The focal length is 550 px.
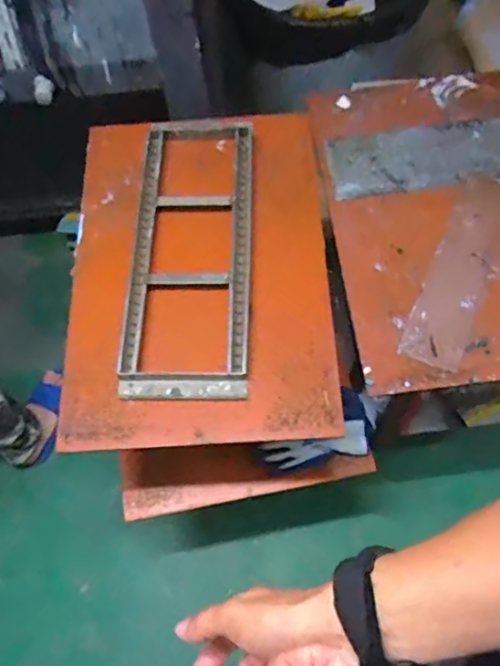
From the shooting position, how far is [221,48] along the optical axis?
4.589ft

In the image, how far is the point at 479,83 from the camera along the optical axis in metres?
1.109

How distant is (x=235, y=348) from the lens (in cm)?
86.8

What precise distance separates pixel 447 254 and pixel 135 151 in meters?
0.595

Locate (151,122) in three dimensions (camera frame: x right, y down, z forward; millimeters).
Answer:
(-187, -401, 1070)

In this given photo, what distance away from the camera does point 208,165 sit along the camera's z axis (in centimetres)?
105.2

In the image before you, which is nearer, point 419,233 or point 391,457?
point 419,233

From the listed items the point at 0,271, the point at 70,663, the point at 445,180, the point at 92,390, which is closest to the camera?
the point at 92,390

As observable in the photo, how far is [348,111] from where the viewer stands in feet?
3.579

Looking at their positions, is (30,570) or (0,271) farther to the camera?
(0,271)

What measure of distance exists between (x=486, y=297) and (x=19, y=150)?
2.853ft

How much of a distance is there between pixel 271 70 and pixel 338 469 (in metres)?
0.990

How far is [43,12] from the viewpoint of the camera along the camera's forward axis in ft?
3.124

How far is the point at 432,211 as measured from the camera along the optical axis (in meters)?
0.973

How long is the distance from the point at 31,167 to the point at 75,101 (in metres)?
0.148

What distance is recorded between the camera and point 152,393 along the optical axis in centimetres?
85.1

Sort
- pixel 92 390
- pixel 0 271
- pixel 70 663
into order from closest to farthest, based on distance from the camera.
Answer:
pixel 92 390
pixel 70 663
pixel 0 271

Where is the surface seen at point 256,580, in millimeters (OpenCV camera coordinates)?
(16, 586, 1292)

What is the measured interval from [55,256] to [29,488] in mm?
706

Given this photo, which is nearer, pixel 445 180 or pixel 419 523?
pixel 445 180

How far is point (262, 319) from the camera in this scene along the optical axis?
0.893 m

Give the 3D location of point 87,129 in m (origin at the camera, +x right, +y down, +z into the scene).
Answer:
(-0.316, -0.395, 1.089)

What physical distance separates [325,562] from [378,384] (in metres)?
0.668
